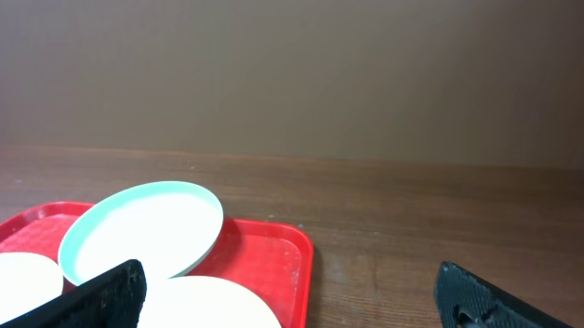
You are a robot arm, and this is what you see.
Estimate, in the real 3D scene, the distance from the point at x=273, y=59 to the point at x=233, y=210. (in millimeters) Approx. 283 millimeters
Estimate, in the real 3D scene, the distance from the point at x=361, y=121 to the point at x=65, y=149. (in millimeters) Approx. 656 millimeters
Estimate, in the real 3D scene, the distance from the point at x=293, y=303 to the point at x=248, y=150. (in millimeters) Approx. 387 millimeters
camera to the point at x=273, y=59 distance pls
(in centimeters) Approx. 55.3 centimeters
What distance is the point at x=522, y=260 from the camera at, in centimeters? Approx. 36.3 centimeters
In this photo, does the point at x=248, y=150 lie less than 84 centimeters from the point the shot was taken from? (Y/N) Y
